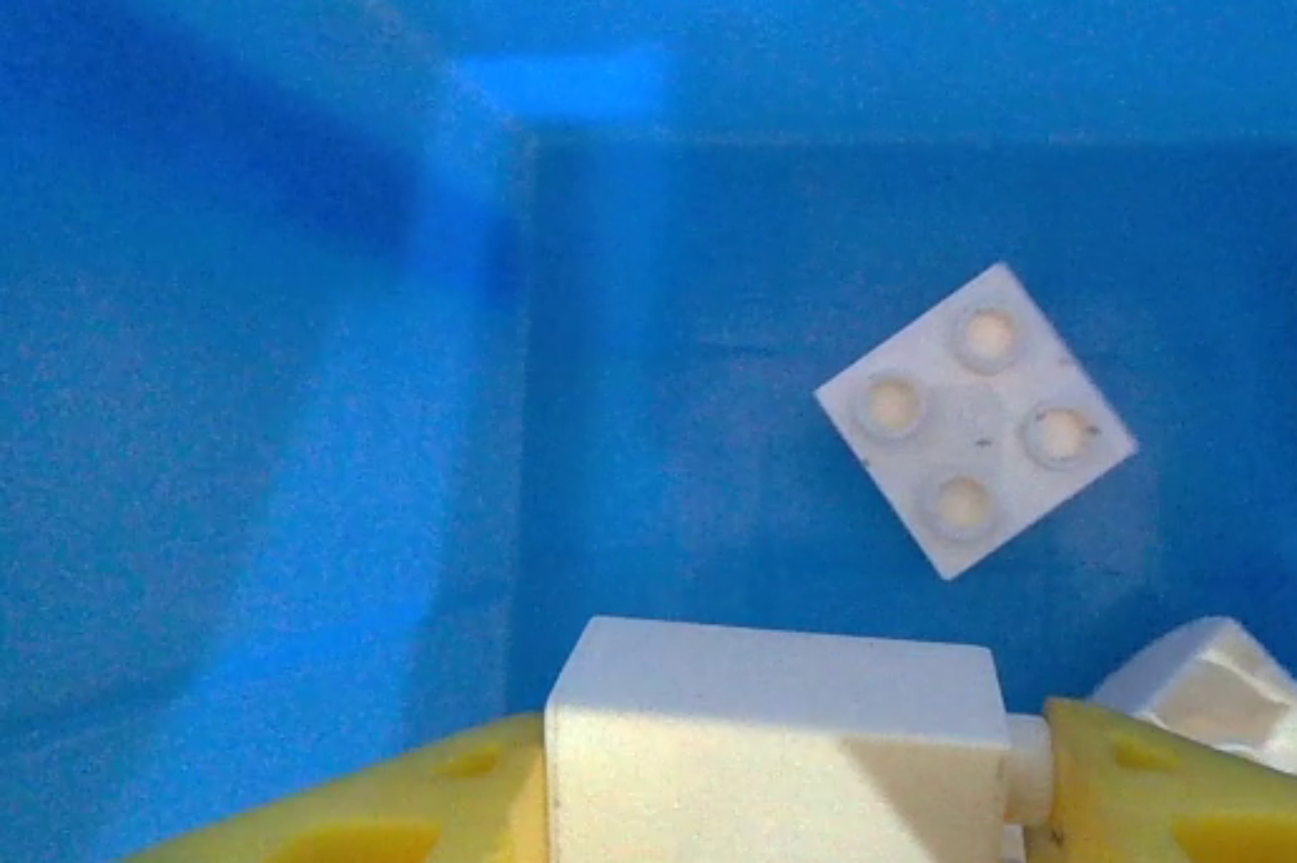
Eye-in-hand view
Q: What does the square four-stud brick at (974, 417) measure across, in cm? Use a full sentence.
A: The true width of the square four-stud brick at (974, 417) is 3.2 cm.
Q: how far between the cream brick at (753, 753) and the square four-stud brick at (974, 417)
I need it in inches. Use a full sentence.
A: Going straight from the cream brick at (753, 753) to the square four-stud brick at (974, 417) covers 2.6 in.
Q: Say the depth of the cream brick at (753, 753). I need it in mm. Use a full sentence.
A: Relative to the camera, the cream brick at (753, 753) sits at a depth of 78 mm.
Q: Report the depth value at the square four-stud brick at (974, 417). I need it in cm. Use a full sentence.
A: The square four-stud brick at (974, 417) appears at a camera distance of 13.3 cm.
